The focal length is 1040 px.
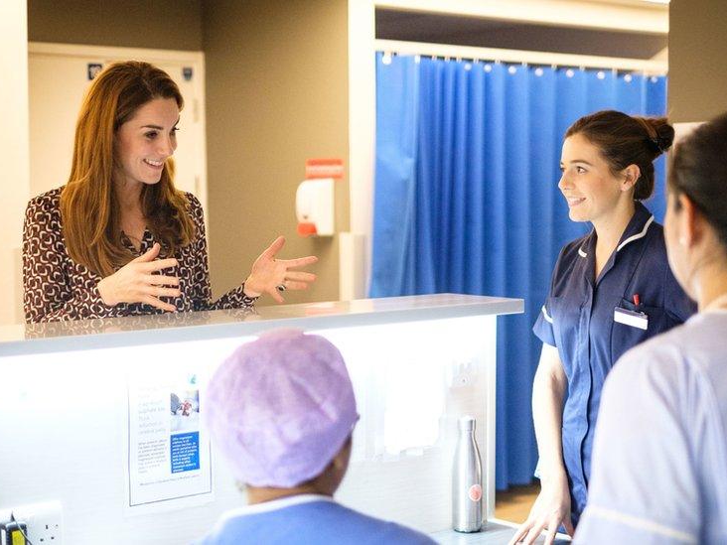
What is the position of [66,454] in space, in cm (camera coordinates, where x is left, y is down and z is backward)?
(57, 35, -200)

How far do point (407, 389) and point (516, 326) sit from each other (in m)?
2.47

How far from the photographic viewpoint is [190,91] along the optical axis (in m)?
5.37

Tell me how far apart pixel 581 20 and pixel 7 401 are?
3.94 meters

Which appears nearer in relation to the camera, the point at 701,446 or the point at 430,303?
the point at 701,446

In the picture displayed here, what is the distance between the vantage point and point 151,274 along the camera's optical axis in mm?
2293

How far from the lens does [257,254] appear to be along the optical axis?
17.1ft

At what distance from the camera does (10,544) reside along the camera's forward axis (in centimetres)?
194

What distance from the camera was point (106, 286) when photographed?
2.16 metres

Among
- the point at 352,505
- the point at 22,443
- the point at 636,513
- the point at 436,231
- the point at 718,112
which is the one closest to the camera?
the point at 636,513

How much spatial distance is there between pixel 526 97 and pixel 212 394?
12.7 ft

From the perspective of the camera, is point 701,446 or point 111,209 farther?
point 111,209

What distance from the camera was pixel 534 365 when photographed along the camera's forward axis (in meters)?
4.96

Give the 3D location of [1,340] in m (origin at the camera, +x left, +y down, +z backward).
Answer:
(0.64, 0.12, -1.84)

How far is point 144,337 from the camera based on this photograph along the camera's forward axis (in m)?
1.99

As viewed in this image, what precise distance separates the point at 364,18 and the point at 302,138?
633 mm

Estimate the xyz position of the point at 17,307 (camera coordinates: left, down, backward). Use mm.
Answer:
(1230, 124, -3723)

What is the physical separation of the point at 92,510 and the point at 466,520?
2.95ft

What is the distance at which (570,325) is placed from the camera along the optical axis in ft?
7.99

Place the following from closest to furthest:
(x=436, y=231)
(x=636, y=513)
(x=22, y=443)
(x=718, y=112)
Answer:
(x=636, y=513) < (x=22, y=443) < (x=718, y=112) < (x=436, y=231)

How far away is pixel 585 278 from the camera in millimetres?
2447

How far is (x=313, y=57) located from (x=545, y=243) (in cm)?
141
